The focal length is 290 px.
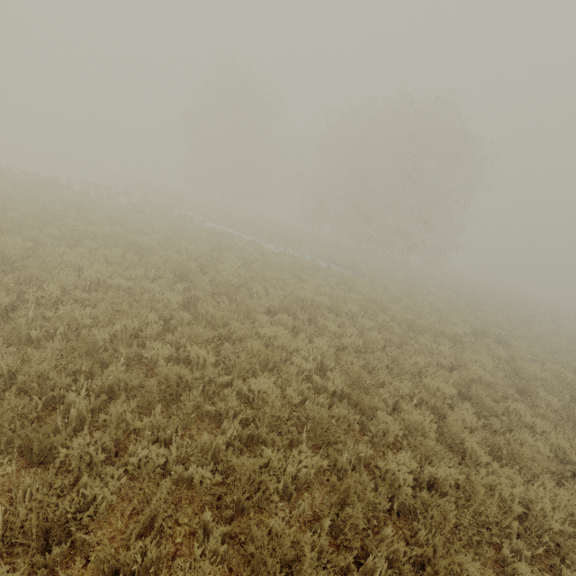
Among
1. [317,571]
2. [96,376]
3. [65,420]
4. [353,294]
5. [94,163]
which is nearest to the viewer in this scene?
[317,571]

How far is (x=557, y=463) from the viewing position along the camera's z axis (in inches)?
216

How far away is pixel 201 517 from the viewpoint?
312 cm

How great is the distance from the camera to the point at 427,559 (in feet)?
10.3

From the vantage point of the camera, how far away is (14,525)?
2.25 metres

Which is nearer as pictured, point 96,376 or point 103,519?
point 103,519

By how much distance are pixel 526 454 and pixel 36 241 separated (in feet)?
43.7

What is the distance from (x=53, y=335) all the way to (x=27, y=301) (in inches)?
52.5

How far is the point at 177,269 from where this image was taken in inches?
352

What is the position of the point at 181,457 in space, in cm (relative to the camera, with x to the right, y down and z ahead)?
(-131, 209, 354)

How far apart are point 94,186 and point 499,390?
31.3 m

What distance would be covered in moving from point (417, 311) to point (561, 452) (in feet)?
25.4

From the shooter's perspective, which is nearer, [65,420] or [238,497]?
[238,497]

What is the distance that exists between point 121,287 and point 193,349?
3104mm

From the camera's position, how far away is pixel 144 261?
9.65 metres

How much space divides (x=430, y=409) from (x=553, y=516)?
2.30 m

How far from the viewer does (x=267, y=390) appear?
4.76 metres

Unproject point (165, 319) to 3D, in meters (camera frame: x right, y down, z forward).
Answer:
(-2.79, 0.73, 6.54)

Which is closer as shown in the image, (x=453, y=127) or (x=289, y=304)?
(x=289, y=304)

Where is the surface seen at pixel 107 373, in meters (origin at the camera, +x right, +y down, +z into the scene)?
(-2.58, 1.22, 4.12)

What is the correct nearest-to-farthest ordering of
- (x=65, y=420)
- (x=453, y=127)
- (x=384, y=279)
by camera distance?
1. (x=65, y=420)
2. (x=384, y=279)
3. (x=453, y=127)

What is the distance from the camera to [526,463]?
466 cm
